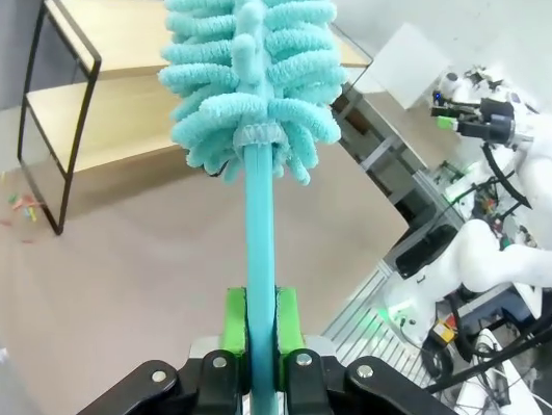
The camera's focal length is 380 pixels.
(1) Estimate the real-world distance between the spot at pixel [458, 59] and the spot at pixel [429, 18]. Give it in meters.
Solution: 0.47 meters
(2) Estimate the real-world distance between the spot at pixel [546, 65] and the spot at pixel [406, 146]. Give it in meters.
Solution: 1.98 meters
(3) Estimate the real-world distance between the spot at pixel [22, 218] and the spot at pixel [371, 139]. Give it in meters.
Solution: 3.49 meters
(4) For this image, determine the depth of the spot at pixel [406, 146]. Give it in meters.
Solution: 2.02 meters
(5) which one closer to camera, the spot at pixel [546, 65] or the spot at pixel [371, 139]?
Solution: the spot at pixel [546, 65]
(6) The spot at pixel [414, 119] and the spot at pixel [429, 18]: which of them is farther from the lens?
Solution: the spot at pixel [429, 18]
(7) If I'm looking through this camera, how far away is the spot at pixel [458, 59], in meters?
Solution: 3.03 meters
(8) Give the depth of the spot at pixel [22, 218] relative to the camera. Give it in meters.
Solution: 0.56 meters
